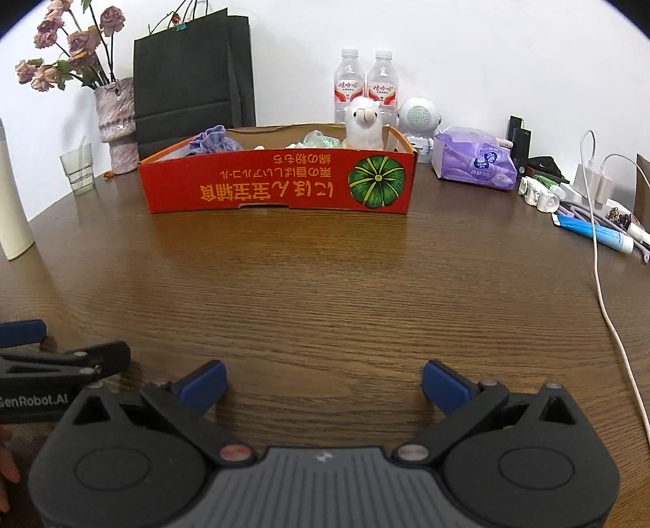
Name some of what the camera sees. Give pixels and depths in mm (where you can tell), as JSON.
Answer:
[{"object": "red cardboard box", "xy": [264, 187], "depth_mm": 310}, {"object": "white speaker", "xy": [419, 122], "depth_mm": 486}, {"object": "blue tube", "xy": [607, 236]}, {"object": "purple tissue pack", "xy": [473, 163], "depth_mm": 399}, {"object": "pale green scrunchie", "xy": [319, 139], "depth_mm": 382}, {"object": "white plush alpaca", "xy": [365, 124], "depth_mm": 350}]

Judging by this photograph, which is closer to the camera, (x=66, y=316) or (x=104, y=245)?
(x=66, y=316)

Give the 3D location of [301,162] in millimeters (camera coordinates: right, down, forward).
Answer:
(-25, -134, 289)

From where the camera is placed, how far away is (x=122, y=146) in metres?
0.527

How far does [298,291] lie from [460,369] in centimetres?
11.9

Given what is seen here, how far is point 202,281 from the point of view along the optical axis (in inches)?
8.70

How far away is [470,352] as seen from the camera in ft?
0.545

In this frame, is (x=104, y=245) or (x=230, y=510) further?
(x=104, y=245)

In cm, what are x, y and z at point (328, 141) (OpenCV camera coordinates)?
(0.3, -20.8, 38.0)

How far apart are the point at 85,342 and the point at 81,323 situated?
1.07 inches

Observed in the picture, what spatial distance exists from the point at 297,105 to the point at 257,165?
370 millimetres

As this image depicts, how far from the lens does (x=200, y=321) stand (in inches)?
7.32

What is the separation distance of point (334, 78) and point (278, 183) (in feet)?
1.134

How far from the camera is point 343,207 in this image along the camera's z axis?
31.8cm

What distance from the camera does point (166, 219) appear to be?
0.318 m

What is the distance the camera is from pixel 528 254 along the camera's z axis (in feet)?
0.853

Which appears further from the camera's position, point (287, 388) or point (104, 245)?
point (104, 245)

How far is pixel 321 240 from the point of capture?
0.876 ft
